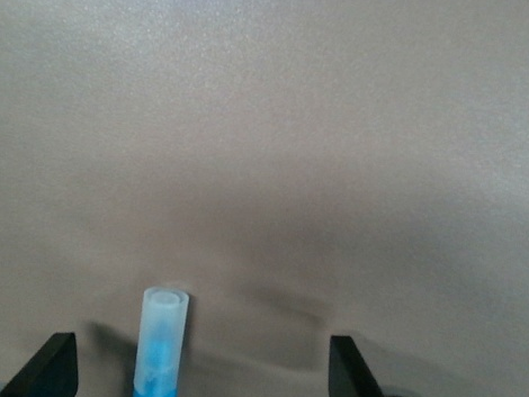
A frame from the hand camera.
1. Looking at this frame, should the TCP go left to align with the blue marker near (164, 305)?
yes
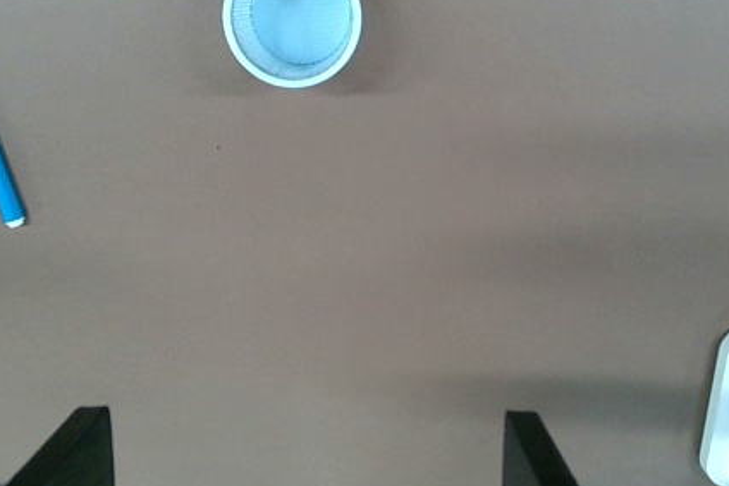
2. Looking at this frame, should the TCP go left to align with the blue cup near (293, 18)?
yes
